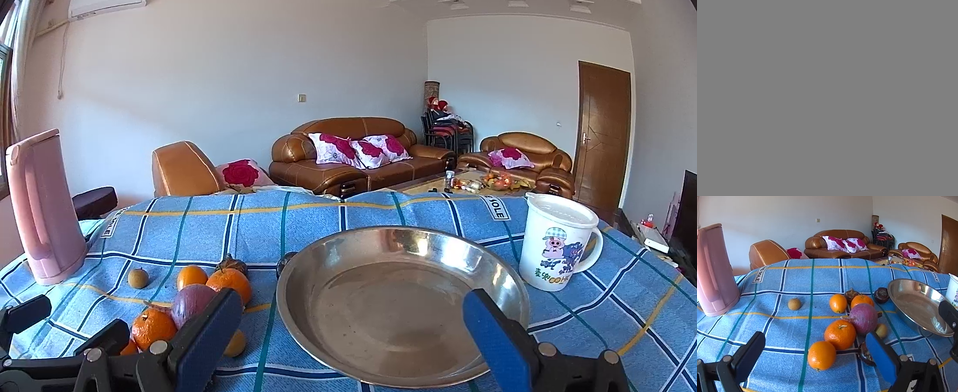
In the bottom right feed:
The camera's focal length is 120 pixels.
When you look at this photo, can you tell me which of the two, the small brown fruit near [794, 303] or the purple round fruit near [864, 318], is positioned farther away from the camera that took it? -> The small brown fruit.
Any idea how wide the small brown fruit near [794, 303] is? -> Roughly 2.9 centimetres.
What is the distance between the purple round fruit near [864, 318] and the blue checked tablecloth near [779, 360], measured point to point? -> Roughly 14.2 centimetres.
